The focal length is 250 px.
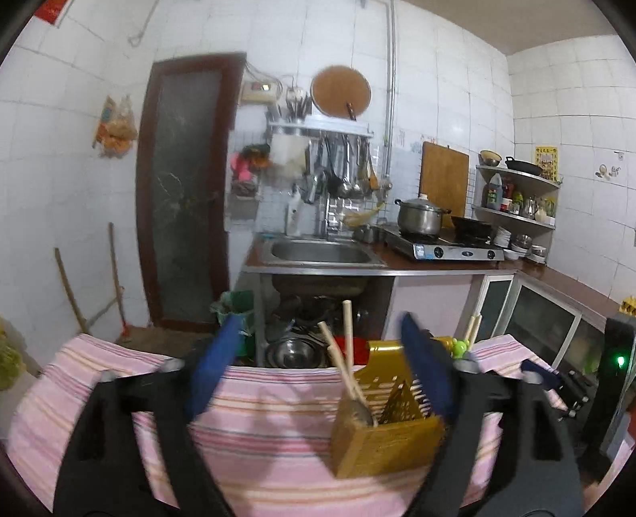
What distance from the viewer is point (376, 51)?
117.9 cm

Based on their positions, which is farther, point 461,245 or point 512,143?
point 512,143

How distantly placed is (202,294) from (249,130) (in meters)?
1.082

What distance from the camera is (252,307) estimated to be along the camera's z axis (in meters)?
1.362

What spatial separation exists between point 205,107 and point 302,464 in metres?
1.619

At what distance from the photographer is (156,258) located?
1.395 m

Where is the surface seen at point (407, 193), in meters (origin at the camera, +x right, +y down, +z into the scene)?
(0.583, -0.422, 1.496)

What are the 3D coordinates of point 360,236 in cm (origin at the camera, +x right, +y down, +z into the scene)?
(25.2, -12.7, 144.0)

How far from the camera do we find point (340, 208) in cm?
141.0

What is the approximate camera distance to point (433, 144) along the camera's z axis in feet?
4.655

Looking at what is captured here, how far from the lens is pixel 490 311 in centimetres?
122.5

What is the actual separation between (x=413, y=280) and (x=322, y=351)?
0.577m

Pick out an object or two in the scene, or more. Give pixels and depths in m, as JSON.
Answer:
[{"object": "pink striped tablecloth", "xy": [270, 418], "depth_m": 0.293}, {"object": "yellow-brown utensil holder", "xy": [384, 430], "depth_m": 0.173}, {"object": "metal spoon", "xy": [360, 410], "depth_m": 0.193}]

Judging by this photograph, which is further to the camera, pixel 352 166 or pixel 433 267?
pixel 352 166

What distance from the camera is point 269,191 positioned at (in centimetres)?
136.4

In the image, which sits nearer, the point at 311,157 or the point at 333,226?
the point at 311,157

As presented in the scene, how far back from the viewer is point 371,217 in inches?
58.33

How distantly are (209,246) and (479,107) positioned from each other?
2278 millimetres
